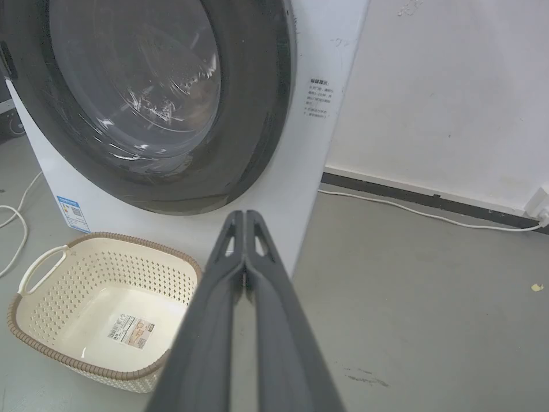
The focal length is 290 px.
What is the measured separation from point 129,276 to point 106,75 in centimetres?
42.2

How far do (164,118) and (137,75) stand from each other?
0.080m

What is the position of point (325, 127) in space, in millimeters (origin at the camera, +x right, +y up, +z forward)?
(66, 102, 380)

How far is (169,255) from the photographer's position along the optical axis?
0.552m

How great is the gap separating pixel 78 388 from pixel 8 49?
0.596 m

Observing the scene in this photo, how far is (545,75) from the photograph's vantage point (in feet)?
2.456

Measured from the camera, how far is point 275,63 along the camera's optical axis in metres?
0.298

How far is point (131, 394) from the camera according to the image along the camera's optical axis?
47.7 centimetres

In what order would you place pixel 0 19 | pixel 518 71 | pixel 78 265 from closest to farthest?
pixel 0 19, pixel 78 265, pixel 518 71

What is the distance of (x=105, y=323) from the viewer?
554mm

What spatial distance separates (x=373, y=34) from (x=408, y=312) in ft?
2.326

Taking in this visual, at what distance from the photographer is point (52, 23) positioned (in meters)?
0.382

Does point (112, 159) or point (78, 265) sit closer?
point (112, 159)

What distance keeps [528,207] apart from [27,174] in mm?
1699

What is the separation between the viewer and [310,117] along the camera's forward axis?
0.376 meters

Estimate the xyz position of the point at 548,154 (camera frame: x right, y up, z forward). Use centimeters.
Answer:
(77.2, 14.6, 86.1)

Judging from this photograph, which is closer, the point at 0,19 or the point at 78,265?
the point at 0,19

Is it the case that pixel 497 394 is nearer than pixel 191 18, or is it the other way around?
pixel 191 18

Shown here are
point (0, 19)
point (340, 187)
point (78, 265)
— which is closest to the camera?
point (0, 19)

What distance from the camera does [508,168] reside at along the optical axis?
0.904 metres

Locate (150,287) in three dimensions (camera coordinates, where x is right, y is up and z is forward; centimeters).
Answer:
(-28.2, -18.6, 61.5)

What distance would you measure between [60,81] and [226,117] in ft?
1.058

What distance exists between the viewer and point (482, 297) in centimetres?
76.7
